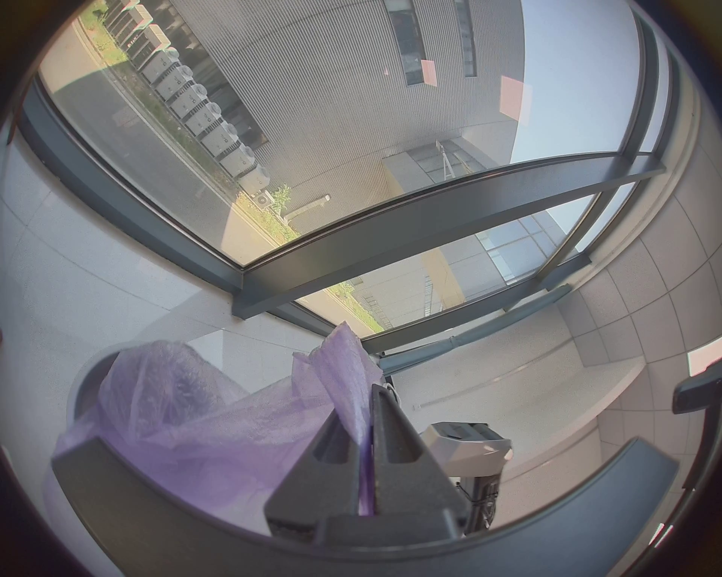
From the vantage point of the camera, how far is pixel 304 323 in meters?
0.99

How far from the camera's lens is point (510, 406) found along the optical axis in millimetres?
2062

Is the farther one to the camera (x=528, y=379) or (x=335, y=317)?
(x=528, y=379)

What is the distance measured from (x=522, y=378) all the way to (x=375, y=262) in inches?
123.21

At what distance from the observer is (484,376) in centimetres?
237.2

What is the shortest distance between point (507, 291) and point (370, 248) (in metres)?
1.87

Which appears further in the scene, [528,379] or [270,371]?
[528,379]

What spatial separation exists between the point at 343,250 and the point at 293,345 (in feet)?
1.92

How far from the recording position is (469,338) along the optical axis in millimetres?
2269

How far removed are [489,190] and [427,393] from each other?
109.33 inches

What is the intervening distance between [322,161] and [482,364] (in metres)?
3.08

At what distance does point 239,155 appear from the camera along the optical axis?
367mm

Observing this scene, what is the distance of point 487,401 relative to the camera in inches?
87.08

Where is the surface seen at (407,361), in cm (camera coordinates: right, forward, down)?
(57.1, 232.4, 90.1)

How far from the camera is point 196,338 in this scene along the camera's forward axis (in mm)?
429

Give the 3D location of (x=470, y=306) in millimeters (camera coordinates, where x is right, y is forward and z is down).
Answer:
(1052, 1740, 168)

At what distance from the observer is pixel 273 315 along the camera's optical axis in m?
0.82

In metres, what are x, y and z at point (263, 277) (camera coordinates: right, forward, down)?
(-0.314, 0.588, -0.038)

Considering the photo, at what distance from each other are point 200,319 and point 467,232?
79.4cm

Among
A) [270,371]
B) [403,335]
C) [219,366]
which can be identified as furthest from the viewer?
[403,335]

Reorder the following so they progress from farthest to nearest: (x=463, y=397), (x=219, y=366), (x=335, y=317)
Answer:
(x=463, y=397) → (x=335, y=317) → (x=219, y=366)

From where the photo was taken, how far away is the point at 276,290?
54.9 centimetres

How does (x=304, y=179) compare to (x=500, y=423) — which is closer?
(x=304, y=179)
